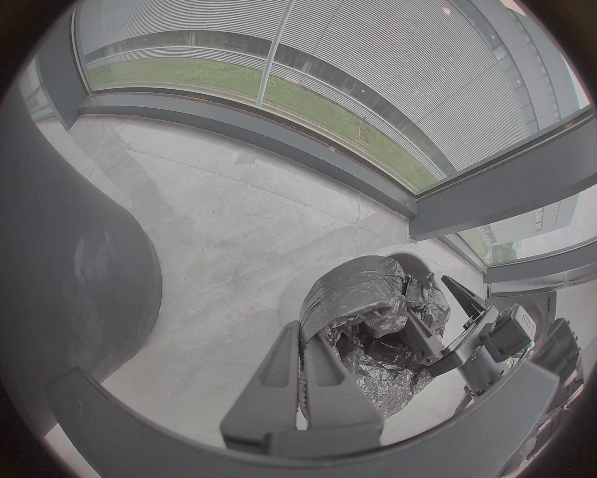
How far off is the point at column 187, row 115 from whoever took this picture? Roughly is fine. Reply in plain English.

12 inches, roughly.

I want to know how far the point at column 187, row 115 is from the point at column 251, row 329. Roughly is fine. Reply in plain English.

Roughly 21 inches.

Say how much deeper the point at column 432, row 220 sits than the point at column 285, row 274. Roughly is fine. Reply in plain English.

Roughly 4 inches farther from the camera.

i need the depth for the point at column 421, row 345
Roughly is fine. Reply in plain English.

Its depth is about 4 inches.

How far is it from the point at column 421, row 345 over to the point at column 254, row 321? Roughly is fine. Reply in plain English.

12 inches

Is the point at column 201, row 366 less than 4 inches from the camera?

no

